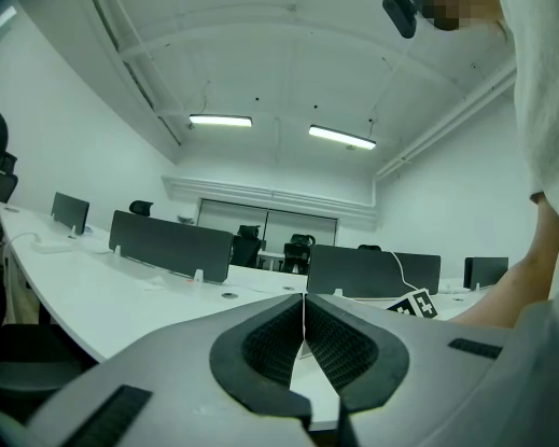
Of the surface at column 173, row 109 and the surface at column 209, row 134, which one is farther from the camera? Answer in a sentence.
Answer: Between the surface at column 209, row 134 and the surface at column 173, row 109, the more distant from the lens is the surface at column 209, row 134.
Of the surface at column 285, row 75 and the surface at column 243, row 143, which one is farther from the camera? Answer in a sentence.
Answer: Between the surface at column 243, row 143 and the surface at column 285, row 75, the more distant from the lens is the surface at column 243, row 143.
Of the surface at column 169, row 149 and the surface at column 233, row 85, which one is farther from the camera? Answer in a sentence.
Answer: Between the surface at column 233, row 85 and the surface at column 169, row 149, the more distant from the lens is the surface at column 169, row 149.
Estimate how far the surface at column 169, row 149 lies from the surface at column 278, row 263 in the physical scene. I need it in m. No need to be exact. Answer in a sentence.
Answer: The distance from the surface at column 278, row 263 to the surface at column 169, row 149 is 3.8 metres.
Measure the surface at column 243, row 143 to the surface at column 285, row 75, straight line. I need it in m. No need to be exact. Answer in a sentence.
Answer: The surface at column 243, row 143 and the surface at column 285, row 75 are 2.1 metres apart.
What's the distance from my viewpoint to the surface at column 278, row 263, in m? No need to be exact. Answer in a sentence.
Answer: The picture puts the surface at column 278, row 263 at a depth of 3.3 metres.
